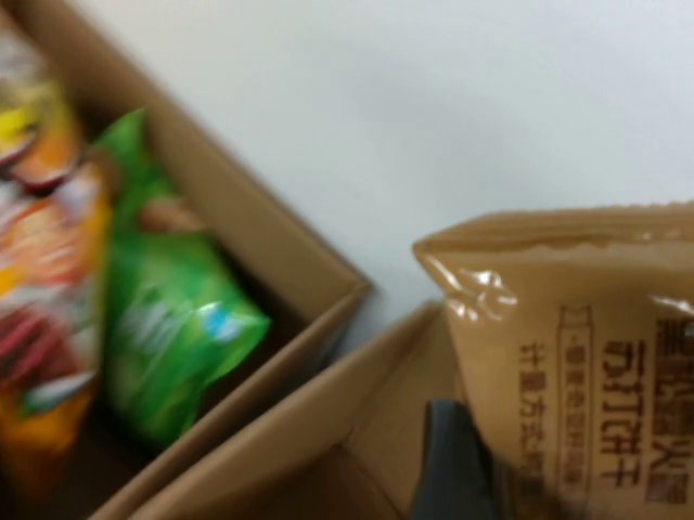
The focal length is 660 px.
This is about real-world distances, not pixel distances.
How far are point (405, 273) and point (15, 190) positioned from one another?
19.1 centimetres

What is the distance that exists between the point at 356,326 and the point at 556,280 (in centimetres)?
29.2

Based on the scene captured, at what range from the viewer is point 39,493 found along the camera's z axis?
1.081ft

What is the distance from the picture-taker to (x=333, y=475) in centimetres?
41.1

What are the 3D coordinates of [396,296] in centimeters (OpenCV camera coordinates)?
(2.8, 1.2, 36.2)

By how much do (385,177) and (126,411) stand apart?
18.9 cm

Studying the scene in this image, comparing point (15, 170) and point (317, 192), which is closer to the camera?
point (15, 170)

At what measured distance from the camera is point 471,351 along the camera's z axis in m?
0.104

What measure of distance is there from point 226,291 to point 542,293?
27.1cm

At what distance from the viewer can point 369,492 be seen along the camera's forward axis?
41.0cm

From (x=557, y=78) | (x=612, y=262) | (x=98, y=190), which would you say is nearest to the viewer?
(x=612, y=262)

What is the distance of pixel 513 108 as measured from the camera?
0.854 ft

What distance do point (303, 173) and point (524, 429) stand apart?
0.279m

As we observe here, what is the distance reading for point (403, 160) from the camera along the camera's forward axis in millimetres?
313

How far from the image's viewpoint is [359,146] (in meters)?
0.327

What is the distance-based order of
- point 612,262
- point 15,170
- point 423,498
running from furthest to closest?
point 15,170 > point 612,262 > point 423,498

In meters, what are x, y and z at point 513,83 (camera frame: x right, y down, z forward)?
(0.065, -0.074, 0.254)

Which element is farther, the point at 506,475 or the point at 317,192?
the point at 317,192

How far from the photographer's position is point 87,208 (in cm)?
32.7

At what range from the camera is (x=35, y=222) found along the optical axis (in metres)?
0.299

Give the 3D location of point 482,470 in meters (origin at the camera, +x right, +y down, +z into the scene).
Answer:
(0.019, 0.027, 0.091)

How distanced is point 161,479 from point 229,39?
0.223 meters

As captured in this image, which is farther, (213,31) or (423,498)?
(213,31)
